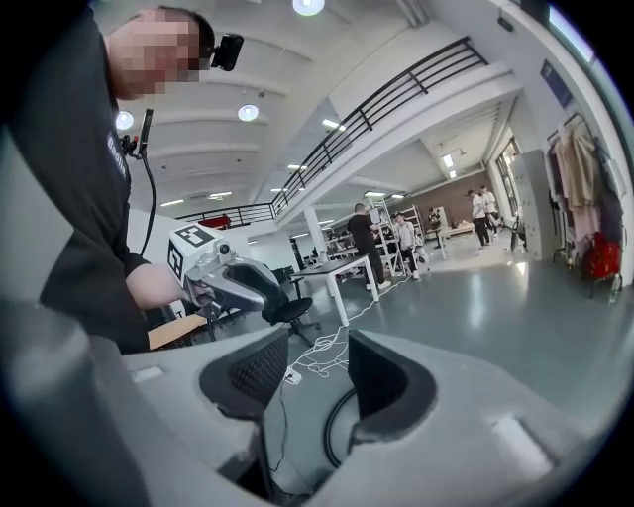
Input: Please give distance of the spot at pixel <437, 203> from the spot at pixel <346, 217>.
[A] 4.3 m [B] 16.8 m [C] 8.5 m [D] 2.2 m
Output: [A] 4.3 m
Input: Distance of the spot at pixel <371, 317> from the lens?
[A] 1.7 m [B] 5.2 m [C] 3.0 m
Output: [A] 1.7 m
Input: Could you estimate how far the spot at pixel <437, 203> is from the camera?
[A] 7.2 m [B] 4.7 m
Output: [B] 4.7 m
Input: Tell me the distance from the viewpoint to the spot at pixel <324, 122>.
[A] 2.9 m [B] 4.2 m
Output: [B] 4.2 m
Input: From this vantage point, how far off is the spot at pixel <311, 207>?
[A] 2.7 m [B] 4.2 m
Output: [B] 4.2 m
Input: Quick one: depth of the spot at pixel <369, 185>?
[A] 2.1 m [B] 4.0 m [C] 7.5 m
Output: [B] 4.0 m
